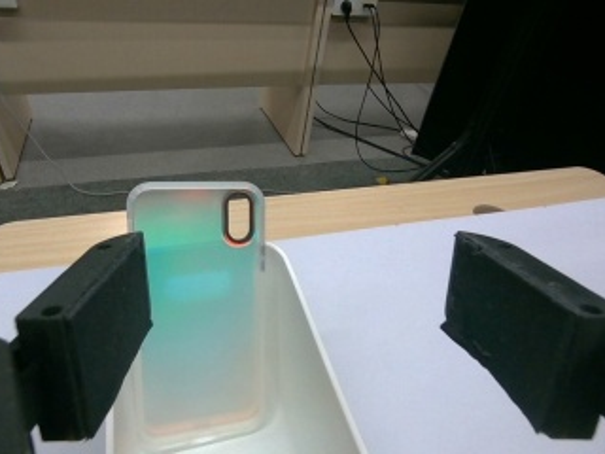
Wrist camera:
Point (371, 112) is more remote from the camera than point (373, 205) by 1.656 meters.
The phone case at (197, 313) appears at a camera distance of 0.231 meters.
Point (360, 261) lies at roughly 0.381 meters from the camera.
Measured point to point, the phone case at (197, 313) and point (148, 123) are 1.899 meters apart.
Of point (23, 243) and point (148, 123), nearest the camera position is point (23, 243).
